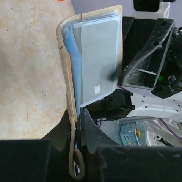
Input: what's the forward distance to the whitish-grey flat card seen at (100, 57) from the fingertips along the gripper's axis
Report lengths in centimetres.
Output: Approx. 6.0 centimetres.
Input: The whitish-grey flat card seen at (100, 57): left or right of the hand?
Output: right
